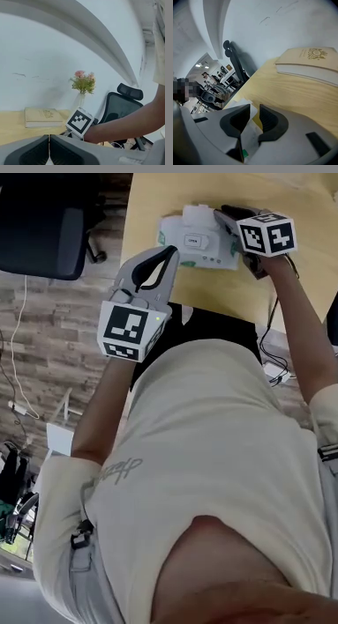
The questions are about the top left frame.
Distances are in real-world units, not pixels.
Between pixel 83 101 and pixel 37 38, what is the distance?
506 millimetres

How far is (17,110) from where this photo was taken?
367mm

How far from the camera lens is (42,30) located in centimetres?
41.5

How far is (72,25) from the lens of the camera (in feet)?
1.88

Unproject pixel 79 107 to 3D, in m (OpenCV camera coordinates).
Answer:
(-0.007, 0.077, 0.237)

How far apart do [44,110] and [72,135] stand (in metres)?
0.34

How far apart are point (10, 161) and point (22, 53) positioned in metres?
0.50

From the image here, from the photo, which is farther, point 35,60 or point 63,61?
point 63,61

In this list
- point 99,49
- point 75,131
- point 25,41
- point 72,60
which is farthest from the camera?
point 99,49

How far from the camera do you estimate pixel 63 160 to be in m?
0.06

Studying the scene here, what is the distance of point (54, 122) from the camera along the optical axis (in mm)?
383

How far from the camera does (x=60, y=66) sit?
21.95 inches

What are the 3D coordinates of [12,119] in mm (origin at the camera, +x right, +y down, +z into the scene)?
(-370, 200, 273)

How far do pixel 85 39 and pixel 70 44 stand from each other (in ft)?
0.58

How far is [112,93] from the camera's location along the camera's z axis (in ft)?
3.88

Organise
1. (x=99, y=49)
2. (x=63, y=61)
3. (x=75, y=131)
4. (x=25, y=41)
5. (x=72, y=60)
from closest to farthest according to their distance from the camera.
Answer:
(x=75, y=131)
(x=25, y=41)
(x=63, y=61)
(x=72, y=60)
(x=99, y=49)

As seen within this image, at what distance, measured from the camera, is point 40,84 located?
466 millimetres

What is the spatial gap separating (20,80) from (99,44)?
0.83 m

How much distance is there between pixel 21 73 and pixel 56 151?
466mm

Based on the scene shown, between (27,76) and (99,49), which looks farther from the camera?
(99,49)

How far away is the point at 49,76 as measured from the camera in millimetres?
508

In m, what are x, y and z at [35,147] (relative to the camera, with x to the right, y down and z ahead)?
(-0.039, 0.063, 0.049)

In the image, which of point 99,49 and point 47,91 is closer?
point 47,91
